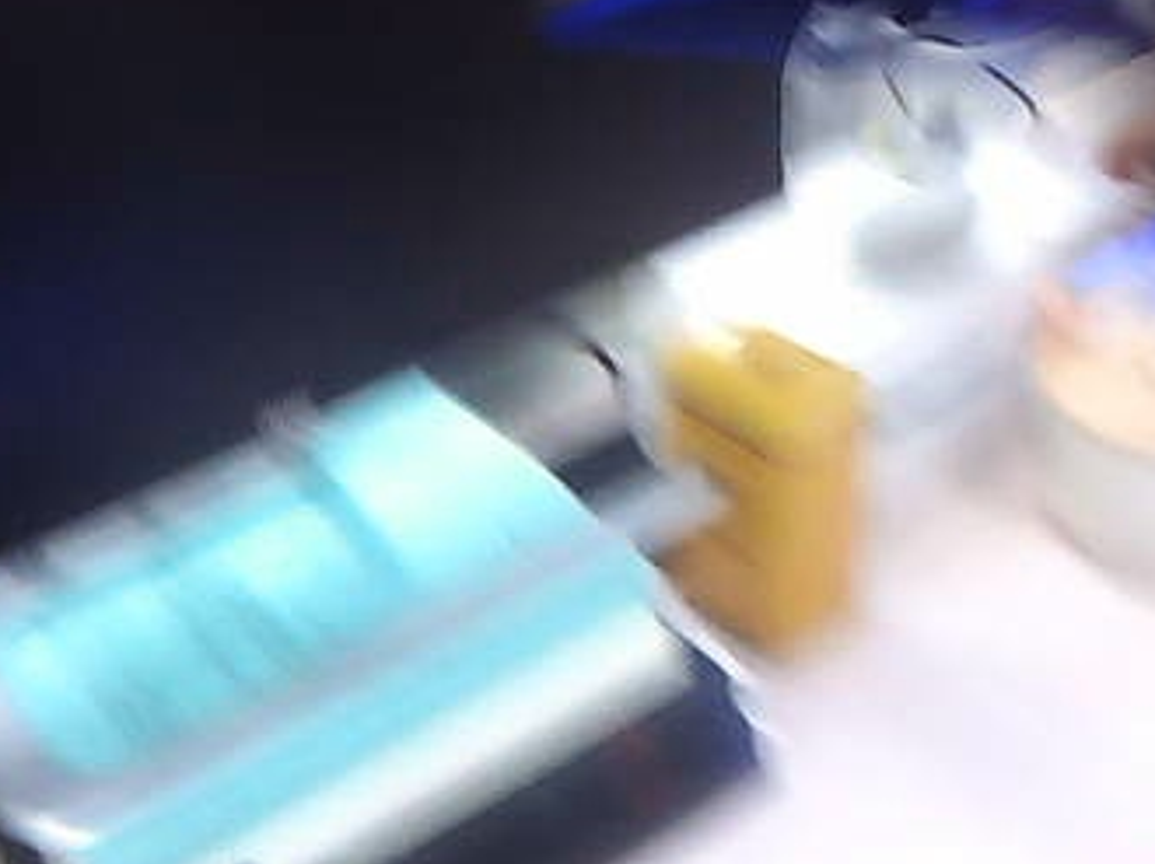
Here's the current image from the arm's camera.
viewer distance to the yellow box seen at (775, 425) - 66.7 centimetres
